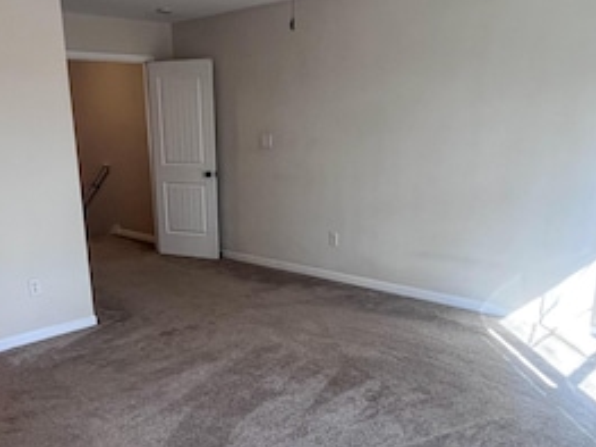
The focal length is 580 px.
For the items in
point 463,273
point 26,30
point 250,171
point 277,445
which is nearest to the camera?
point 277,445

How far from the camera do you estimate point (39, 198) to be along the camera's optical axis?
378cm

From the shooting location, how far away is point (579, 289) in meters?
3.95

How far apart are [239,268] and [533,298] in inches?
106

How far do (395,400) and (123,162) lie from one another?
5.12m

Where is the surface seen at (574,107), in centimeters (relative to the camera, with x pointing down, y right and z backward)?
(-66, 168, -388)

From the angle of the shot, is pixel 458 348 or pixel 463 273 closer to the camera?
pixel 458 348

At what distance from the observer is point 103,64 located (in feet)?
23.0

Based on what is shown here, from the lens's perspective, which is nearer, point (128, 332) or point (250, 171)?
point (128, 332)

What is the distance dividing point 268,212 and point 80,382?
9.27 feet

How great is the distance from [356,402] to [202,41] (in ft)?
13.6

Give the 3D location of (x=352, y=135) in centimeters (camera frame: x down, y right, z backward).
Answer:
(-67, 41, -493)

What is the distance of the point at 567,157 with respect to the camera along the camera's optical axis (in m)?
3.92

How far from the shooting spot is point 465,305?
4.49m

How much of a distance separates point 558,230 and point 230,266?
2.98 m

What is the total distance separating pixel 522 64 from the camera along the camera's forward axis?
4054 millimetres

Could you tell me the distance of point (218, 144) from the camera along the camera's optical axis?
5.93 metres

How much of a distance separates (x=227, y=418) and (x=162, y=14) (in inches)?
164

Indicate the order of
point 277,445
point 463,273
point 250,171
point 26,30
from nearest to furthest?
point 277,445 → point 26,30 → point 463,273 → point 250,171

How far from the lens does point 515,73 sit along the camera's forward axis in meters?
4.08

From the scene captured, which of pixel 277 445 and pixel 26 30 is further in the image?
pixel 26 30

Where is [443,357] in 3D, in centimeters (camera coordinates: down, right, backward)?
(86, 89, -361)

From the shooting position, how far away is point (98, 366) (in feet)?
11.2
